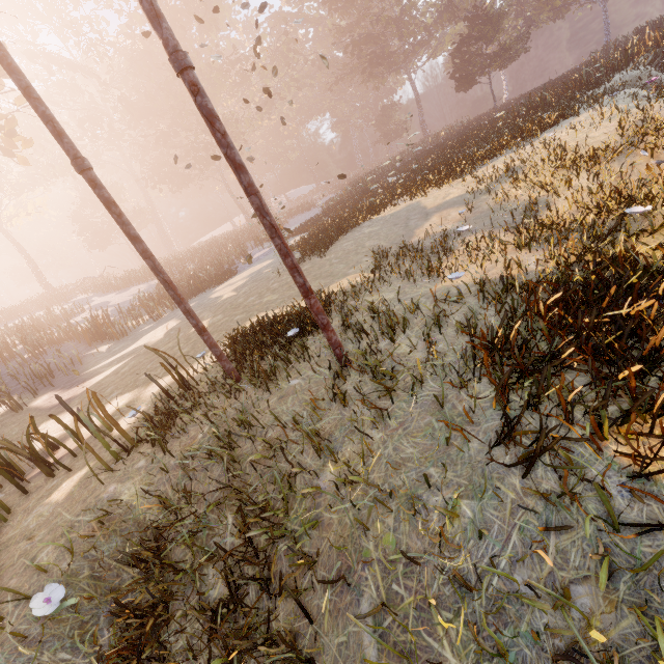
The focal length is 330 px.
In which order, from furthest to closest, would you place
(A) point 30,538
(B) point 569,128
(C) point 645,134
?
(B) point 569,128
(C) point 645,134
(A) point 30,538

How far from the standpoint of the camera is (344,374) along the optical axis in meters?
4.52

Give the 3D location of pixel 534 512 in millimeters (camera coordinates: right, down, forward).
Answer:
(1322, 1173, 2164)

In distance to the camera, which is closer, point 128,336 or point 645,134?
point 645,134

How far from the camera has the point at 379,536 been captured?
270 centimetres

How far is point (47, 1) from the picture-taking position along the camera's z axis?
40.8 metres

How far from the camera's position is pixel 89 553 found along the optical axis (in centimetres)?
396

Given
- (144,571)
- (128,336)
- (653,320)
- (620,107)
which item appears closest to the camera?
(653,320)

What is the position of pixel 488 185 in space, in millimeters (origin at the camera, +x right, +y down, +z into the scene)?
(4909, -4615, 10438)

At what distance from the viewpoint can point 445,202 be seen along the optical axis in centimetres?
1159

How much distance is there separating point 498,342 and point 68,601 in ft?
17.2

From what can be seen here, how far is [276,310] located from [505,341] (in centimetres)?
653

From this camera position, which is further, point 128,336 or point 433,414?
point 128,336

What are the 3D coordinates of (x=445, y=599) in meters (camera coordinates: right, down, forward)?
(0.75, 1.76, 2.19)

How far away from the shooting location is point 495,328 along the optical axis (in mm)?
4012

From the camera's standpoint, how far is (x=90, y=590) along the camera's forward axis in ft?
12.3

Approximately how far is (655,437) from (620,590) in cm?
99

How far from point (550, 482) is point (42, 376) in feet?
59.0

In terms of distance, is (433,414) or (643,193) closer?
(433,414)

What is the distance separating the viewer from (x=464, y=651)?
2.00 metres

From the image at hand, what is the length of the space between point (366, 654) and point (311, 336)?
3.87m

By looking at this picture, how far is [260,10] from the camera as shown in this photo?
10.4m

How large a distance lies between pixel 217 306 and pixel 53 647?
1093cm
